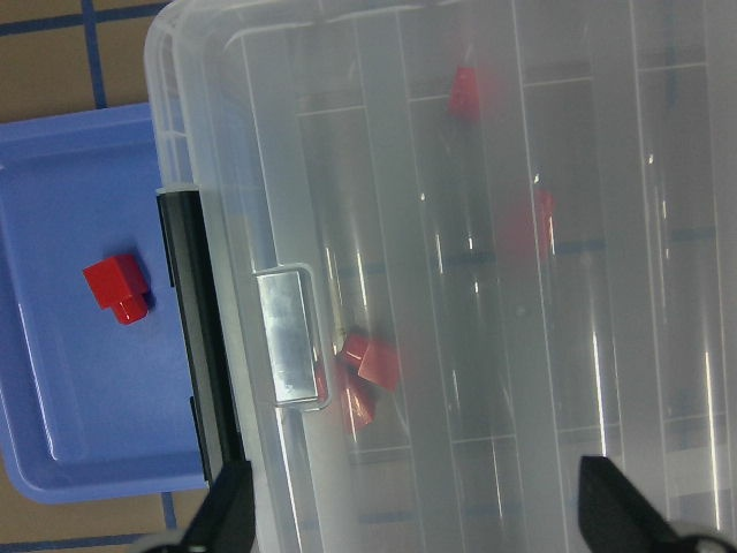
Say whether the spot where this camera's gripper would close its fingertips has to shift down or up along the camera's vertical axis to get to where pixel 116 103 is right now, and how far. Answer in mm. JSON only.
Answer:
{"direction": "up", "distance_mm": 207}

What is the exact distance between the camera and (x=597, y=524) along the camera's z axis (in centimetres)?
13.4

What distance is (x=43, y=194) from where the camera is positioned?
1.529 feet

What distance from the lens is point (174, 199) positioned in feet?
0.89

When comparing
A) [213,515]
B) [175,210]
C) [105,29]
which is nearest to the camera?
[213,515]

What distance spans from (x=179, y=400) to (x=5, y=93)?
0.31 meters

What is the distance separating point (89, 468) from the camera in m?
0.49

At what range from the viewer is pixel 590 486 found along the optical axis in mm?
138

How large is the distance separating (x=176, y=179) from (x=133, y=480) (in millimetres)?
332

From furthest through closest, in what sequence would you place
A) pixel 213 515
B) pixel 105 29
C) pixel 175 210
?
pixel 105 29, pixel 175 210, pixel 213 515

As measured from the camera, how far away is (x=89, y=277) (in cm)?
44.5

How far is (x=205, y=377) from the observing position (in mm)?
273

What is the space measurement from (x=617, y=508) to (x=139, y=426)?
0.47 m

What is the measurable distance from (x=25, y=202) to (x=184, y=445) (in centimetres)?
25.8

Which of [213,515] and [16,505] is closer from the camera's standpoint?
[213,515]

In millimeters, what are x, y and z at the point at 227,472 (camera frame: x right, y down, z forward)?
(-37, 49, 136)

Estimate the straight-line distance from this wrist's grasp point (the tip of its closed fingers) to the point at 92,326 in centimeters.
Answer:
41.5

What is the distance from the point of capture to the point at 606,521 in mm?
129

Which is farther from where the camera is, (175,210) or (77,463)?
(77,463)

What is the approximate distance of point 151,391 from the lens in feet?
1.60

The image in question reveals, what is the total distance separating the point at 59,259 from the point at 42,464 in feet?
0.62

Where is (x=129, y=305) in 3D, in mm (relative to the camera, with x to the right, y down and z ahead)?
(-206, 23, 454)

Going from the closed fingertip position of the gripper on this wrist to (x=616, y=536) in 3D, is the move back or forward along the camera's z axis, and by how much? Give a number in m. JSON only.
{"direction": "back", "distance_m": 0.037}

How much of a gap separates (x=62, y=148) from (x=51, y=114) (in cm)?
3.3

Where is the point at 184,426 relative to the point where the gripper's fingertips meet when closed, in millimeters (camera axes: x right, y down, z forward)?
(-184, 79, 331)

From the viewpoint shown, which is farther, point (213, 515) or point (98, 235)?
point (98, 235)

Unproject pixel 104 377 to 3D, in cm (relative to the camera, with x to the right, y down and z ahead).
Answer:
(-24.4, 9.0, 48.7)
